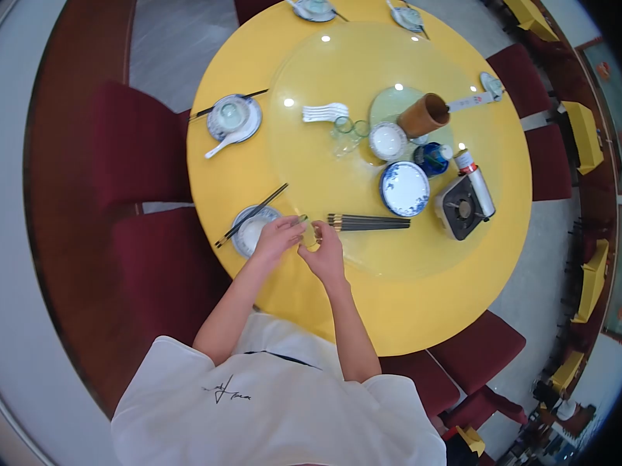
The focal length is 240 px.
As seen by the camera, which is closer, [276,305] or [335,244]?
[335,244]

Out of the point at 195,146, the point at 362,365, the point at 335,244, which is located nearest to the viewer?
the point at 362,365

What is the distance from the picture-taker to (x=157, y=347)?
304 millimetres

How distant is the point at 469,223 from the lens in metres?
0.654

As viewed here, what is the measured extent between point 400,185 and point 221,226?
1.735 feet

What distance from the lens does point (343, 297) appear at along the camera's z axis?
46.4 centimetres

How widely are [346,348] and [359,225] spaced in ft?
1.173

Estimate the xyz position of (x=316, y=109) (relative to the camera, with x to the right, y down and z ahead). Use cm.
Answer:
(2.3, -36.0, 63.5)

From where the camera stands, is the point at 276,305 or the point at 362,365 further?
the point at 276,305

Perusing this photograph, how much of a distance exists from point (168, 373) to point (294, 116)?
692 millimetres

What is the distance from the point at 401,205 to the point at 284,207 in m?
0.338

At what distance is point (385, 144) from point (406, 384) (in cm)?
59.8

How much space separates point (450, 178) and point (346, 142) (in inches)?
15.73

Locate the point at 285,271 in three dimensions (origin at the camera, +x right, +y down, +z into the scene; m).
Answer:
(-0.073, 0.113, 0.702)

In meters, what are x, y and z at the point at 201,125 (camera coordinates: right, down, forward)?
(-0.324, -0.324, 0.615)

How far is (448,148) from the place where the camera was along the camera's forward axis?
0.587 metres

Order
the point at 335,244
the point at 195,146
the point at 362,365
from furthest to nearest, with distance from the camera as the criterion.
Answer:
the point at 195,146 → the point at 335,244 → the point at 362,365

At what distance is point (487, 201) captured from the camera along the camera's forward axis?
641 millimetres

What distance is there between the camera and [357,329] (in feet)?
1.465

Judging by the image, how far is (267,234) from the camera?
510 mm

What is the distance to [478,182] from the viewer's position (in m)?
0.630

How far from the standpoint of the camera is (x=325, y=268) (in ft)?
1.590

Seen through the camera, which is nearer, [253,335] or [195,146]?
[253,335]
